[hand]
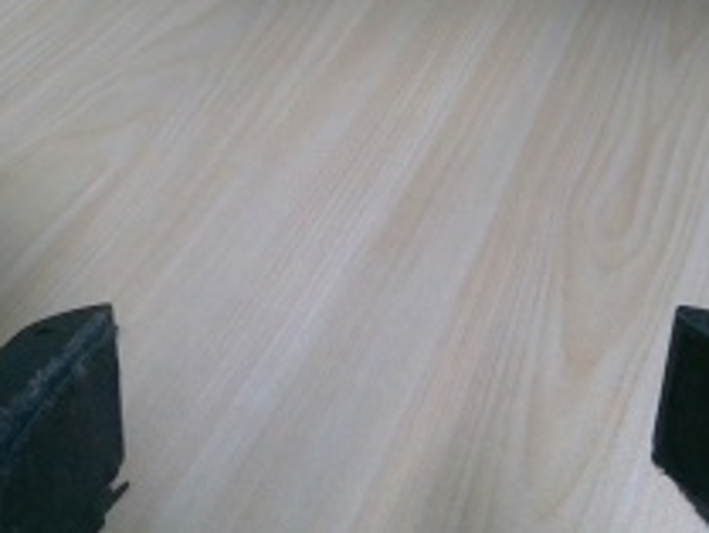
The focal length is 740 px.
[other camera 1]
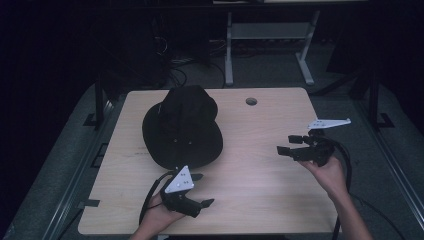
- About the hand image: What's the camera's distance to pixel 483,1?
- 315 mm
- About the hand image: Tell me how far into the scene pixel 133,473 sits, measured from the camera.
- 173 mm
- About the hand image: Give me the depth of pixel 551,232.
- 227 mm
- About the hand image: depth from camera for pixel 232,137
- 256 mm
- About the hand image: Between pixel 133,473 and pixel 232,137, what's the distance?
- 126 mm
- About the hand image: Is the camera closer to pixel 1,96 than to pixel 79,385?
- No
